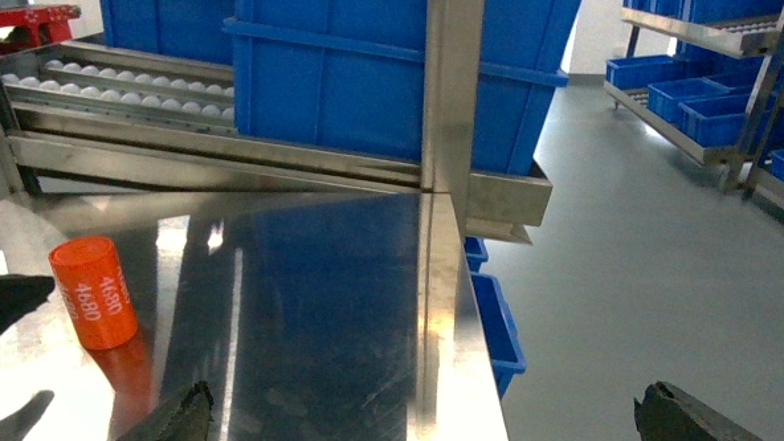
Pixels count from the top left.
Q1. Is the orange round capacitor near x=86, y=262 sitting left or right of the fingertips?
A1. Left

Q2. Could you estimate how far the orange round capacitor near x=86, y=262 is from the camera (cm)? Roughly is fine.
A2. 39 cm

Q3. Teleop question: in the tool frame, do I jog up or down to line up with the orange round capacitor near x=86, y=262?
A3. Down

